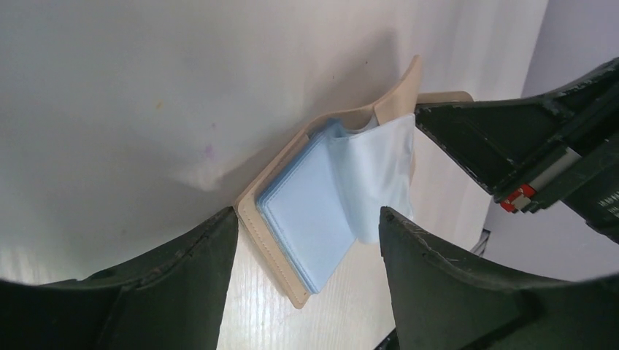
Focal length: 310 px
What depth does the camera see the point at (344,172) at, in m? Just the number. 0.184
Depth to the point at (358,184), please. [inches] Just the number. 7.2
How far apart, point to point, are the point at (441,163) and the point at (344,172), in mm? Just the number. 204
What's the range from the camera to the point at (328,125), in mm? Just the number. 177
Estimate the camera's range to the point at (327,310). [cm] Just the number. 25.0
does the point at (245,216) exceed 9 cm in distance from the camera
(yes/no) Yes.
